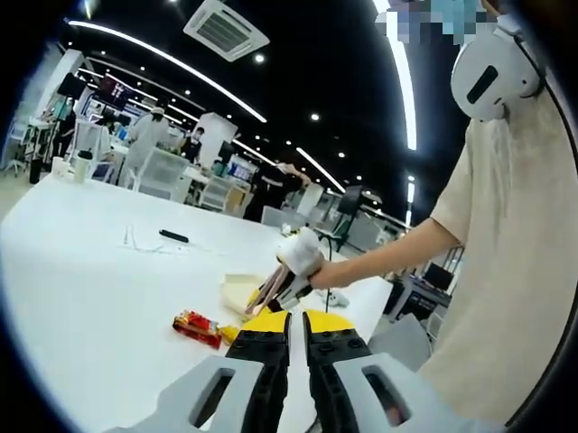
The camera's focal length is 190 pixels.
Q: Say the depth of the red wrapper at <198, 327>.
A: 26.8 centimeters.
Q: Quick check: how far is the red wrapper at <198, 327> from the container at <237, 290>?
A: 24.2 centimeters.
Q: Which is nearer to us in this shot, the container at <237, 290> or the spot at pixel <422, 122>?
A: The container at <237, 290>.
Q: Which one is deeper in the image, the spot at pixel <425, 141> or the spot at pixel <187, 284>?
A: The spot at pixel <425, 141>.
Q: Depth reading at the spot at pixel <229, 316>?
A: 38.7 centimeters.
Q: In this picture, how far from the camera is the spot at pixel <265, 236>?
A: 129.6 centimeters.
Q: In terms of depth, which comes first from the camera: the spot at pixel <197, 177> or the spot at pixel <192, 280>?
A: The spot at pixel <192, 280>.
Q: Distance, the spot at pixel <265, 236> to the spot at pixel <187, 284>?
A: 89.0 centimeters.
